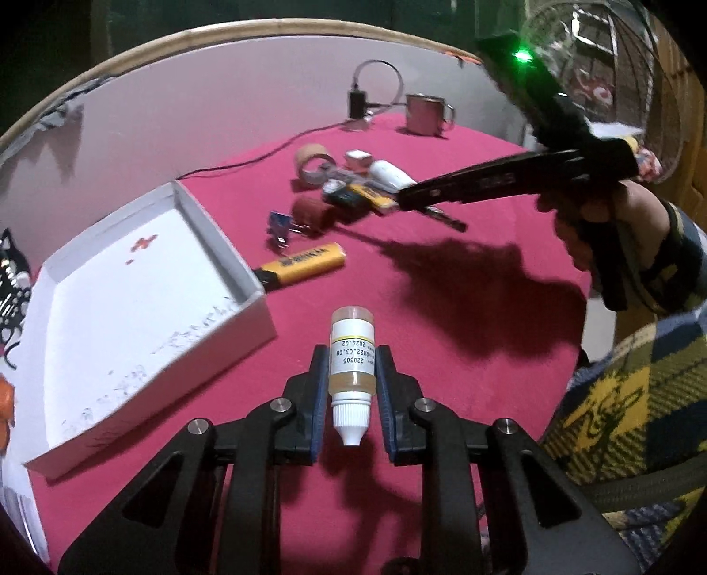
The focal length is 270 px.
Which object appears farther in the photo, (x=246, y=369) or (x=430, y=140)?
(x=430, y=140)

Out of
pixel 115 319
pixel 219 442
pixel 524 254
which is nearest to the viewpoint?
pixel 219 442

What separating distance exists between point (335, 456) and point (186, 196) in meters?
0.317

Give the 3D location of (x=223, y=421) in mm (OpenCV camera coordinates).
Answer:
(-74, 77, 135)

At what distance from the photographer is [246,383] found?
0.507 ft

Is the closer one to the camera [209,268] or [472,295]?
[472,295]

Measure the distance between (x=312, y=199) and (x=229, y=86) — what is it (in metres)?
0.381

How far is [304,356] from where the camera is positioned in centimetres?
17.0

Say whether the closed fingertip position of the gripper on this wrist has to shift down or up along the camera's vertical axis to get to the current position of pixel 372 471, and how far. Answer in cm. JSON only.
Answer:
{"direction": "down", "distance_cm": 6.0}

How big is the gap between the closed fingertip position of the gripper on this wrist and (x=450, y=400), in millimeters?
69

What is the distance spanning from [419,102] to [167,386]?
2.029 feet

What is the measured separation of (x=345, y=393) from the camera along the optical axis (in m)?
0.102

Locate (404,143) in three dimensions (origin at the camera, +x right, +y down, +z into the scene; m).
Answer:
(0.109, -0.290, 0.476)

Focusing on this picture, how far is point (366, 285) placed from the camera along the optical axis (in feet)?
0.698

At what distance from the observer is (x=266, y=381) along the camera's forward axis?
0.156 m

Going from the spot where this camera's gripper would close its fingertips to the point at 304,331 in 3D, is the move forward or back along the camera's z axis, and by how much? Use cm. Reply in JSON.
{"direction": "forward", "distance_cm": 5.3}

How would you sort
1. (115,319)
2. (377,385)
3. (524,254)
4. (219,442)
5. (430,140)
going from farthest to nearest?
(430,140)
(524,254)
(115,319)
(377,385)
(219,442)

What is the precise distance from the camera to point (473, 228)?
265 millimetres

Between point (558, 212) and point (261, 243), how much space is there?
255mm

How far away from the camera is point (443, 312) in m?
0.191

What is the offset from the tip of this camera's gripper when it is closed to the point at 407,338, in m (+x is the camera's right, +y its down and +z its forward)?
(0.039, -0.003, 0.047)

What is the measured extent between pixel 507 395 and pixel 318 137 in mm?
568

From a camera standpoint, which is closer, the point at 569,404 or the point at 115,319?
the point at 569,404

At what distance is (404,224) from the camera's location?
0.886ft

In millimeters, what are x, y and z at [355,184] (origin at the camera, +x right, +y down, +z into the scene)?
(7, -126, 307)

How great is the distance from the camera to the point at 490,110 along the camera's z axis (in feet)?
3.719

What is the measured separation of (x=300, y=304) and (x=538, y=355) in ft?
0.597
